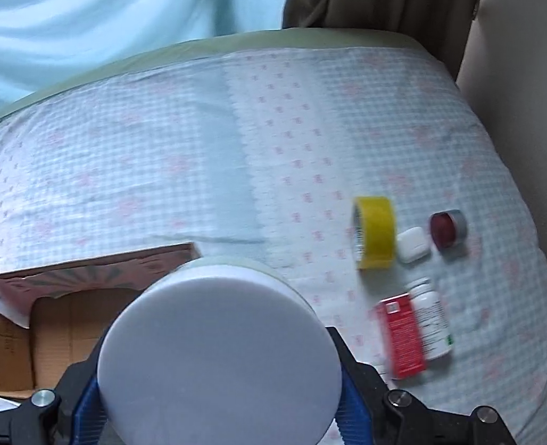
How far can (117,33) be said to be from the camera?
74.9cm

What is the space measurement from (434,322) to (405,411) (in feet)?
1.152

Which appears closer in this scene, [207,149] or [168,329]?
[168,329]

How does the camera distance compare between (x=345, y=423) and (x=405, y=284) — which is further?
(x=405, y=284)

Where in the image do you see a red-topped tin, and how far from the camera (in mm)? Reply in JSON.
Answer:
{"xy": [449, 229], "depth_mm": 418}

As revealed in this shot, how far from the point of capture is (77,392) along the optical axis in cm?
6.5

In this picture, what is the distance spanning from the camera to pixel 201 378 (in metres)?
0.076

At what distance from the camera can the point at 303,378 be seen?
0.260 ft

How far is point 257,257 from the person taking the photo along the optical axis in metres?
0.442

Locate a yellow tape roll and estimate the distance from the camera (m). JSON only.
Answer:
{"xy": [376, 231], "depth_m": 0.371}

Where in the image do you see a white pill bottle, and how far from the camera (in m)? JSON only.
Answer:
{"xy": [434, 319], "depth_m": 0.364}

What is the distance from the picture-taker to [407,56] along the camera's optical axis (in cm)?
62.5

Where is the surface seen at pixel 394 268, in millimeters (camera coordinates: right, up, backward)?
(172, -60, -437)

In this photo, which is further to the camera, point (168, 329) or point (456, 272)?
point (456, 272)

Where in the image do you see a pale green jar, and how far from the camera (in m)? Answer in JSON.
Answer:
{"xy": [219, 380], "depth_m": 0.076}

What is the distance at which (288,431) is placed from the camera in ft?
0.252

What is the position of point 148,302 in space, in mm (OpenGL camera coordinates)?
(-31, -20, -77)

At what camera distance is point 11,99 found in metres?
0.790

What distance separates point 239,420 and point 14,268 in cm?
55.4

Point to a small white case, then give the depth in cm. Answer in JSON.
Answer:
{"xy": [413, 245], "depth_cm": 43.4}

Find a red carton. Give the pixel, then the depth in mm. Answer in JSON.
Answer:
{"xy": [403, 335], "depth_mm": 365}

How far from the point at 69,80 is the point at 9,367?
25.29 inches

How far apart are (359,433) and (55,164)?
64.4cm
